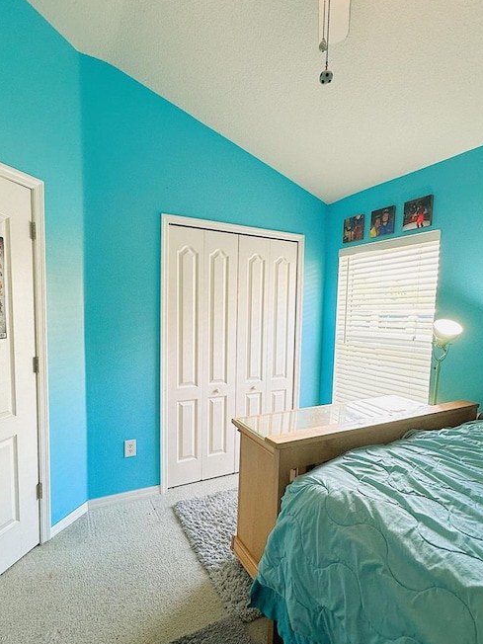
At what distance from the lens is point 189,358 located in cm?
244

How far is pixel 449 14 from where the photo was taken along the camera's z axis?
1.42 metres

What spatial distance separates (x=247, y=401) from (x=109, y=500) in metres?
1.28

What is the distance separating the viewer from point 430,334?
7.57 ft

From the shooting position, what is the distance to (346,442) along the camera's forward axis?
146 centimetres

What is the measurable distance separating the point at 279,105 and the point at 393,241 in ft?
4.20

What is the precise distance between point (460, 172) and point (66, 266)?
2.57 meters

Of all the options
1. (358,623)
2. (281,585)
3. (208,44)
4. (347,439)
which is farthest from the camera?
(208,44)

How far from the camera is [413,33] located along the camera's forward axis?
152 centimetres

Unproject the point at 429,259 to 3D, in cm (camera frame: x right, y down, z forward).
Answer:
(133, -44, 232)

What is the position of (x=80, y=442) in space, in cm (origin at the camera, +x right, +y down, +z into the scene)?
(-108, 81, 204)

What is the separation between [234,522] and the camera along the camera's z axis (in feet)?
6.60

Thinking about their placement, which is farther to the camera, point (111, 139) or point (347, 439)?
point (111, 139)

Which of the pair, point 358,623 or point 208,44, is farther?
point 208,44

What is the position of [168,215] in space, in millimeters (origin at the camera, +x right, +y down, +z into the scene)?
(-533, -758, 2320)

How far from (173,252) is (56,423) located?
1.38 meters

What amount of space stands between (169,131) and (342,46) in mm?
1239

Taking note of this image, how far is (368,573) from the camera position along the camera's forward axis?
32.3 inches

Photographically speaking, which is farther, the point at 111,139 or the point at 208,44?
the point at 111,139

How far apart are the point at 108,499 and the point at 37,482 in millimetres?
583

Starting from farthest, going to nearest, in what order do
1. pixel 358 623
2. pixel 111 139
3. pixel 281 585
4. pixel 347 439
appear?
1. pixel 111 139
2. pixel 347 439
3. pixel 281 585
4. pixel 358 623

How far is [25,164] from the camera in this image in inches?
66.1

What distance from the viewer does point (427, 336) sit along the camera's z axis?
233 cm
